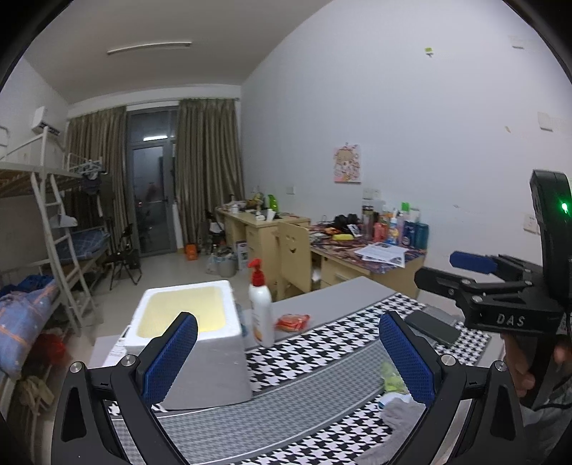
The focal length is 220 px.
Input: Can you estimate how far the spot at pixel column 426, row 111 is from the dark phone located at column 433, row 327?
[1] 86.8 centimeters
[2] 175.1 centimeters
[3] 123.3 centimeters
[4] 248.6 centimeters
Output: 3
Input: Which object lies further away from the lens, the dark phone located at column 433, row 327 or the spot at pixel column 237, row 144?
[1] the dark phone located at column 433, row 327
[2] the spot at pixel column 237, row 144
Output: 2
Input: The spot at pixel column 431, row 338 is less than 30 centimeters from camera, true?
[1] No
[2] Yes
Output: 1
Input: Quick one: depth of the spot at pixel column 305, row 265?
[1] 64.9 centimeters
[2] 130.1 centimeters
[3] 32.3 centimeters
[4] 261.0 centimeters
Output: 2
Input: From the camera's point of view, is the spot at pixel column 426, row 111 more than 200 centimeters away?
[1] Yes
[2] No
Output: 2
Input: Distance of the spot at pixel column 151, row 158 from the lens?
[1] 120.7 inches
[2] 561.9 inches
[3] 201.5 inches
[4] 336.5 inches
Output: 1
